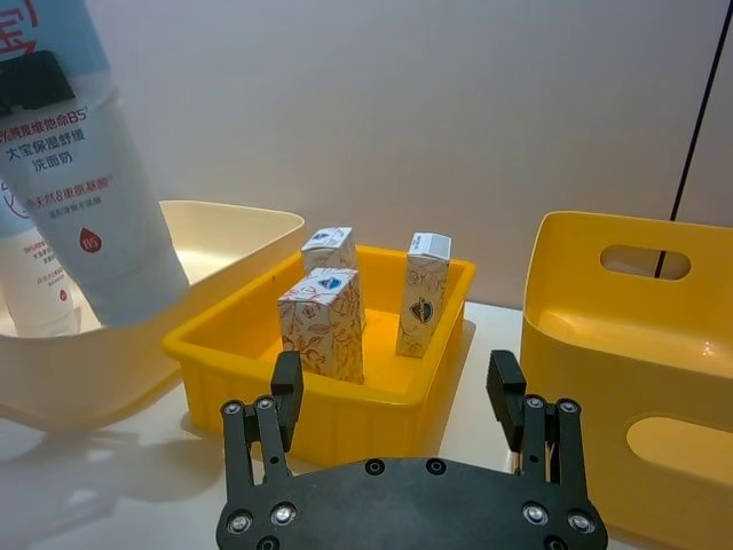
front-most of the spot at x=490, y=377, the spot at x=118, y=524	The spot at x=490, y=377
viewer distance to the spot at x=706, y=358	16.7 in
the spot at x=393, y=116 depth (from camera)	19.3 in
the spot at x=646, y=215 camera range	17.3 in
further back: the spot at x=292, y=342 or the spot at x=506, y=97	The spot at x=506, y=97
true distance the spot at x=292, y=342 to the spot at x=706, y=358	15.6 in
